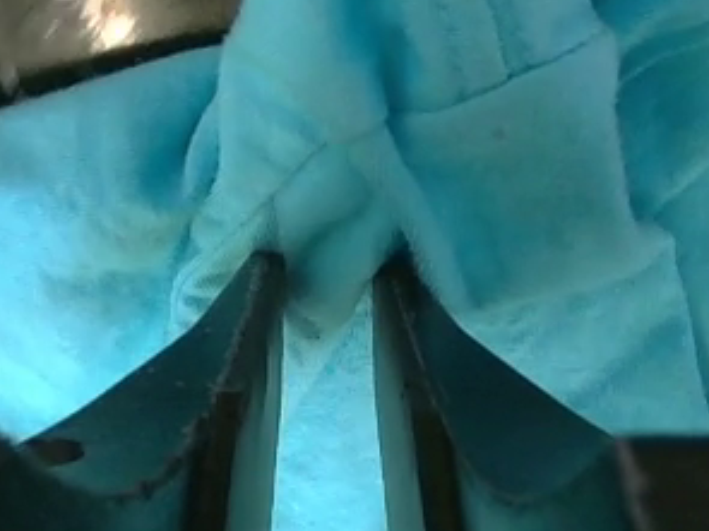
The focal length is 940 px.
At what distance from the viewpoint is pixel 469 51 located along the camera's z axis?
119 mm

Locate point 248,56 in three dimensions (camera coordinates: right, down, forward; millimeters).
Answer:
(-14, -28, 124)

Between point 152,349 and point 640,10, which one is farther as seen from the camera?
point 152,349

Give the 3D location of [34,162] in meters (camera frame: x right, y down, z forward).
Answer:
(-0.049, -0.016, 0.143)

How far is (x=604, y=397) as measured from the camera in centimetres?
14.9

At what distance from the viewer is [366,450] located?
16.8 centimetres

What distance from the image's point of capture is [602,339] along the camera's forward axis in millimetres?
144

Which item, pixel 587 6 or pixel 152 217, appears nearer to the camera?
pixel 587 6

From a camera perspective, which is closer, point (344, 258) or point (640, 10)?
point (640, 10)

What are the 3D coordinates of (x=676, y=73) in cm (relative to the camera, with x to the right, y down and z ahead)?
(4.3, -2.6, 12.4)

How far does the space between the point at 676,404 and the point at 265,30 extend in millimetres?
85

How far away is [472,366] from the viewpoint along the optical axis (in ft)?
0.329

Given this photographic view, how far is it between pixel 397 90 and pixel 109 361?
71mm

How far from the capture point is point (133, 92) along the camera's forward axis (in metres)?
0.139

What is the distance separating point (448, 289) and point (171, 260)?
46mm

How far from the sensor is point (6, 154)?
0.472 ft

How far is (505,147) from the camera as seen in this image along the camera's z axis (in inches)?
4.90

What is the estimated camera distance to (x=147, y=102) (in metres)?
0.138

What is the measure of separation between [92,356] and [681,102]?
0.102 meters

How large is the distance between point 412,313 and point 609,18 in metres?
0.045

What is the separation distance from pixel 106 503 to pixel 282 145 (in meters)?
0.082

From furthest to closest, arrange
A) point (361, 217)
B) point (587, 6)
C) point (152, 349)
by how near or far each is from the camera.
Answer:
point (152, 349) > point (361, 217) > point (587, 6)

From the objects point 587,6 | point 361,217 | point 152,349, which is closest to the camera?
point 587,6
